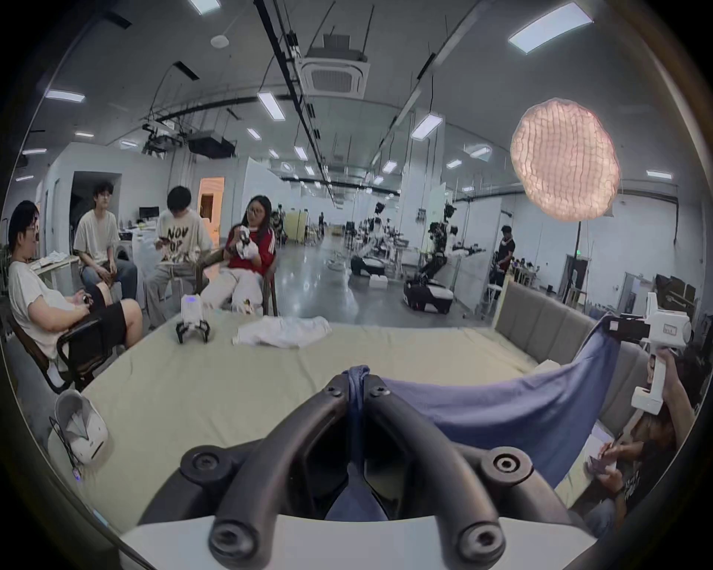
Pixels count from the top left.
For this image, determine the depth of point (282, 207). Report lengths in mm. ~7183 millimetres
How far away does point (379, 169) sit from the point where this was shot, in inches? ~276.6 inches
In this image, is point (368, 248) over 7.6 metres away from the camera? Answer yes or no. no
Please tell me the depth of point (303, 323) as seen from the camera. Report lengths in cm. ~104.9 centimetres
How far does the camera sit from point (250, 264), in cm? ~139.2 centimetres
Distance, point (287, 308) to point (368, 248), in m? ~2.392 metres
